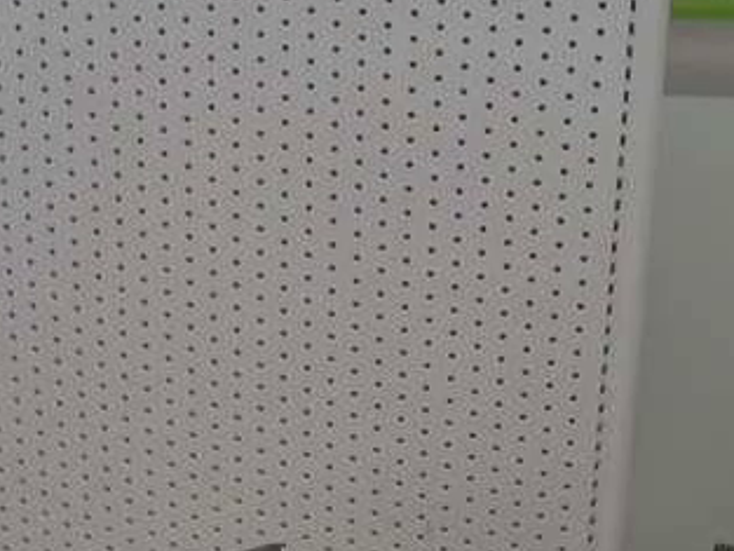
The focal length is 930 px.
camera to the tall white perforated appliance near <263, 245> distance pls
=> Roughly 64.8 centimeters.
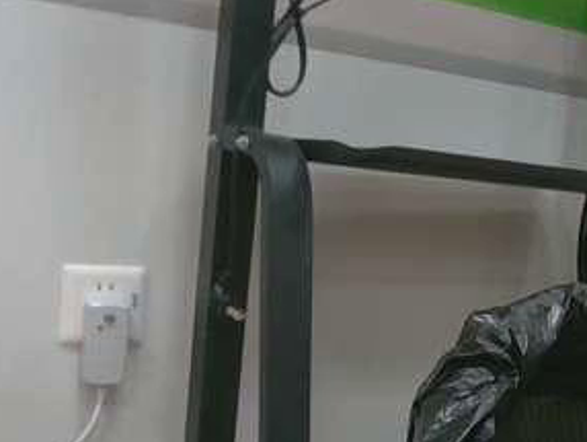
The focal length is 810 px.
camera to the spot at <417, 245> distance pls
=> Roughly 101.8 centimeters.
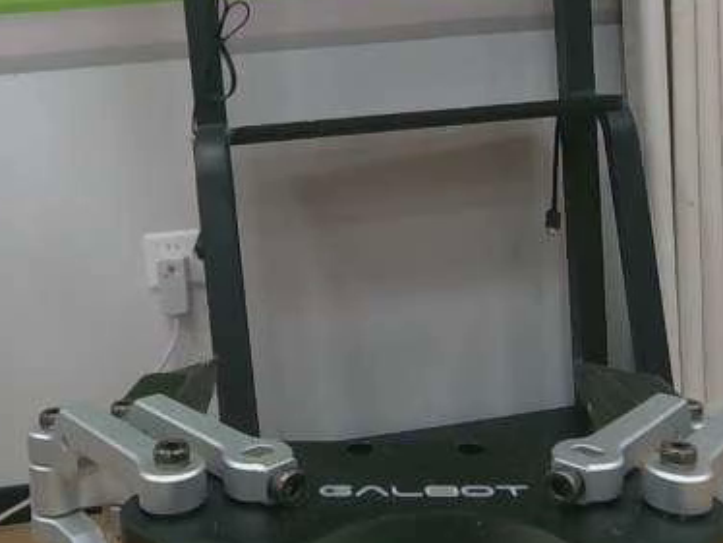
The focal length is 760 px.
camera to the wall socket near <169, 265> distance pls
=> Roughly 112.1 centimeters.
